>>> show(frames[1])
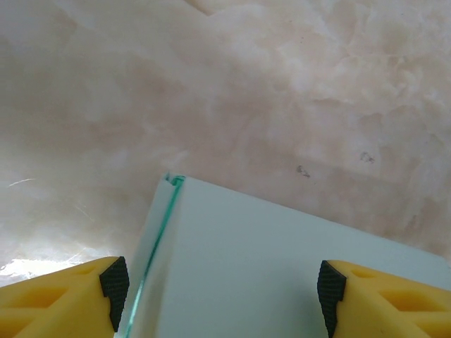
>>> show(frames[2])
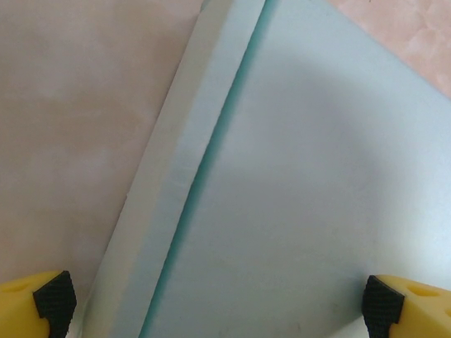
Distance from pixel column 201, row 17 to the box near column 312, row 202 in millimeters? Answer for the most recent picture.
63 mm or so.
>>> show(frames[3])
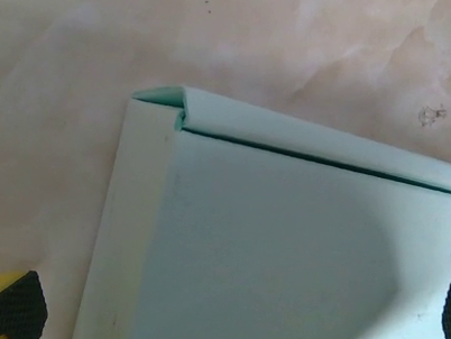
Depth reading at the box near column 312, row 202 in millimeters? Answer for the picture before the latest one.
That's 87 mm.
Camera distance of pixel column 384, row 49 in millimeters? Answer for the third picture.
It's about 142 mm away.
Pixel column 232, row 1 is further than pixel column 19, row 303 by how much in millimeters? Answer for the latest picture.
30 mm more distance.
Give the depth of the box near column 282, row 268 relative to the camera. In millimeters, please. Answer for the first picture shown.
109 mm, roughly.
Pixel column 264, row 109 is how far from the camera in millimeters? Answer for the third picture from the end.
Pixel column 264, row 109 sits about 161 mm away.
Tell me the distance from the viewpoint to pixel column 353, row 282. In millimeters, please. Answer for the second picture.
That's 95 mm.
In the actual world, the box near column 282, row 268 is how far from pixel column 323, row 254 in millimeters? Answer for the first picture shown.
Roughly 24 mm in a straight line.
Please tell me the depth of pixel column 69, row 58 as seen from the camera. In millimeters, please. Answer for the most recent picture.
Roughly 104 mm.
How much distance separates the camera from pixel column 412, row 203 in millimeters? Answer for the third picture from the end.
212 mm, roughly.
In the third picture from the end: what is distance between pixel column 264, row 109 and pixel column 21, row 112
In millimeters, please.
It comes to 122 mm.
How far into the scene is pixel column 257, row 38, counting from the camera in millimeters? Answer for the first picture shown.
About 154 mm.
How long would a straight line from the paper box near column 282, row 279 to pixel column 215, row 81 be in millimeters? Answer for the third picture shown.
Just about 58 mm.
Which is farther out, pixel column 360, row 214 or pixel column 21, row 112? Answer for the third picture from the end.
Pixel column 360, row 214 is further away.
